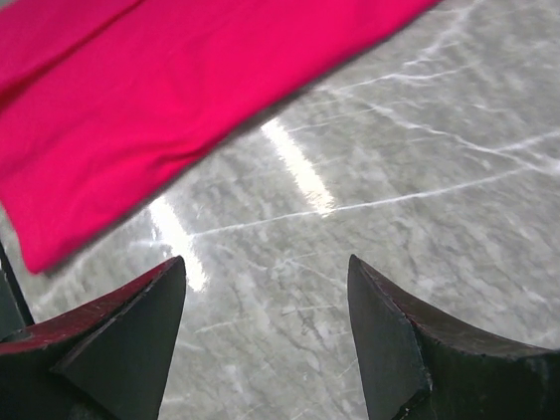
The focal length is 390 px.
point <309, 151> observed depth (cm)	33.0
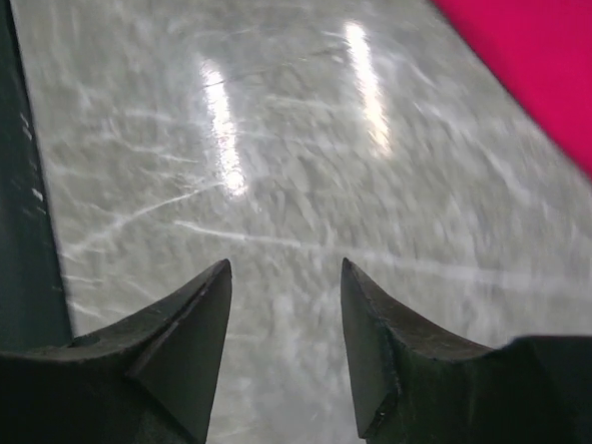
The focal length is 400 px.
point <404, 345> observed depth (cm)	7.3
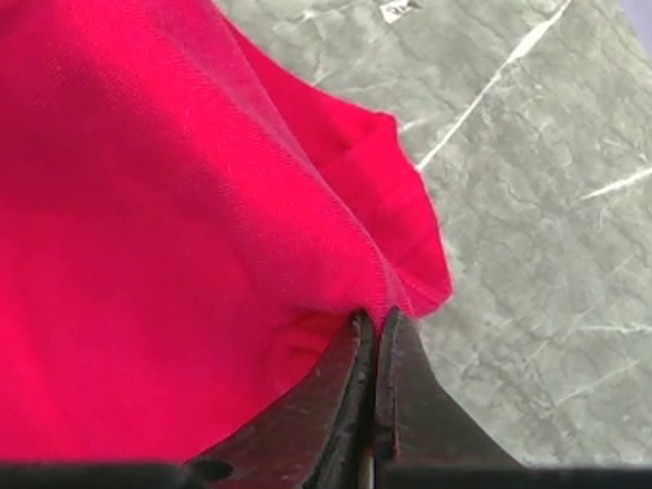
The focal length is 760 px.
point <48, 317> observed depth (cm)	18.9
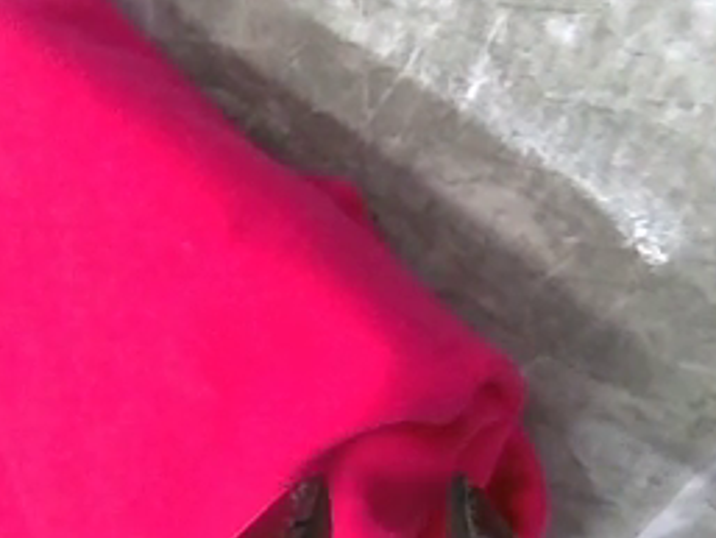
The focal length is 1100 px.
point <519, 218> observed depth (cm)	16.6
